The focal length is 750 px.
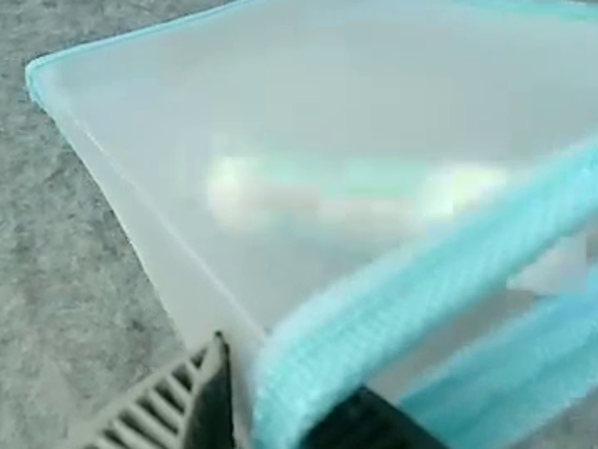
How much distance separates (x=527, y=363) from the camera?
112mm

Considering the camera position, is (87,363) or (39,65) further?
(39,65)

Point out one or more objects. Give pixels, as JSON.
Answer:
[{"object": "green-and-white pen", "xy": [354, 196]}]

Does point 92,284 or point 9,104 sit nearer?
point 92,284

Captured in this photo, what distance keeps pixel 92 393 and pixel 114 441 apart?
4.71 inches

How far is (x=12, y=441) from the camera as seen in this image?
204 mm

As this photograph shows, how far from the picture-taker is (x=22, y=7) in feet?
0.993

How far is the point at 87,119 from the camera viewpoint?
0.246 m

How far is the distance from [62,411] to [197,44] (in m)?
0.132

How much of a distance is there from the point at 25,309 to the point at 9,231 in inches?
1.19

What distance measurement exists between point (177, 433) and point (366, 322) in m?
0.030

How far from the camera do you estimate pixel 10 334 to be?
222 mm

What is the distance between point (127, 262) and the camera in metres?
0.234

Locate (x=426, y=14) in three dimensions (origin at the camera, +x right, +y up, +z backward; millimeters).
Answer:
(46, 75, -271)

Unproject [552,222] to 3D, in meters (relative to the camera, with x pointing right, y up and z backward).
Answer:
(0.037, 0.000, -0.110)

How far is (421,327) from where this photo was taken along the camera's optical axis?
0.105 m

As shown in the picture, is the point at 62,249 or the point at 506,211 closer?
the point at 506,211

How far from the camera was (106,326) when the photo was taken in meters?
0.223
